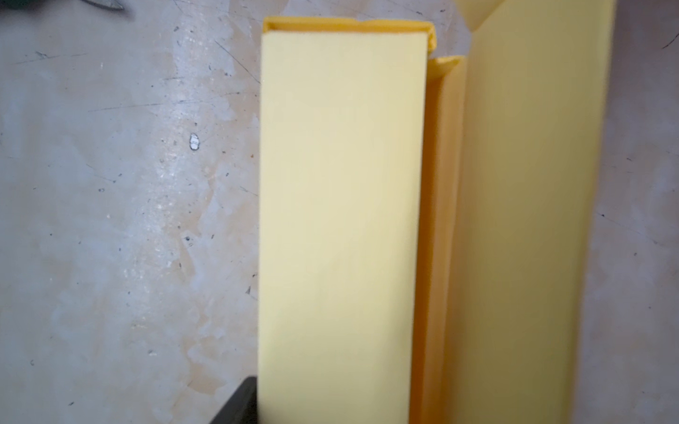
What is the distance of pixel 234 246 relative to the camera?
0.584ft

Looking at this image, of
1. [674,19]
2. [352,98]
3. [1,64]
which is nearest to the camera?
[352,98]

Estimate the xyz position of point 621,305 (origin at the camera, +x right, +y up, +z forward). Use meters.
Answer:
(0.185, -0.058, 0.201)

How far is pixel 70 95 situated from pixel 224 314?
0.132m

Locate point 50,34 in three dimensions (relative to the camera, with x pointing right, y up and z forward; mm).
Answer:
(-143, 82, 163)

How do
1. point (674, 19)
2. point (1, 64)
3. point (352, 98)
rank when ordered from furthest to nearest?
point (674, 19)
point (1, 64)
point (352, 98)

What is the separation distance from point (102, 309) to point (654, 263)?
0.337 m

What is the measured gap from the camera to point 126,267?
0.573 feet

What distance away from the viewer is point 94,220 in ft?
0.563

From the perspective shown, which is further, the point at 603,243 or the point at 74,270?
the point at 603,243

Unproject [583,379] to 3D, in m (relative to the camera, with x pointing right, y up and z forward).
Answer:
(0.161, -0.104, 0.202)

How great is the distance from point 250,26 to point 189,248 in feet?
0.380

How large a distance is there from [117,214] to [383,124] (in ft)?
0.531

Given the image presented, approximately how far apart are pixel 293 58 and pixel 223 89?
0.367 ft

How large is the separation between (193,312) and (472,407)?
0.503 ft

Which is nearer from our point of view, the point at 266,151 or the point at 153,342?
the point at 266,151

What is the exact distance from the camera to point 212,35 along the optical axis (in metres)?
0.169

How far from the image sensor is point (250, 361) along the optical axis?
18.4 cm

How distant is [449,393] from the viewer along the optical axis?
95mm

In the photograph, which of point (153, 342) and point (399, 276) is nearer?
point (399, 276)

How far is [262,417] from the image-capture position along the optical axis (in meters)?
0.082

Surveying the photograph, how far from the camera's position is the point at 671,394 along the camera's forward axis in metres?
0.209

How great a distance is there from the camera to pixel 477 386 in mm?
78
